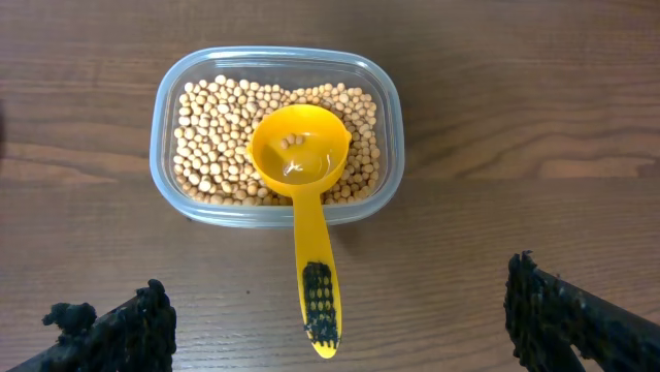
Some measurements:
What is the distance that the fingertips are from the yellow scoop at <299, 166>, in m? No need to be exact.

0.15 m

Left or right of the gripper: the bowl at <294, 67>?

left

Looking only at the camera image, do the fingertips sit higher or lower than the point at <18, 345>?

higher

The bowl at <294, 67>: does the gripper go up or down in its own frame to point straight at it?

up

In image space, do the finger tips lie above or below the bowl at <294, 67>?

below

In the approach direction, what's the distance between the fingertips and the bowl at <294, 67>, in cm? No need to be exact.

18 cm

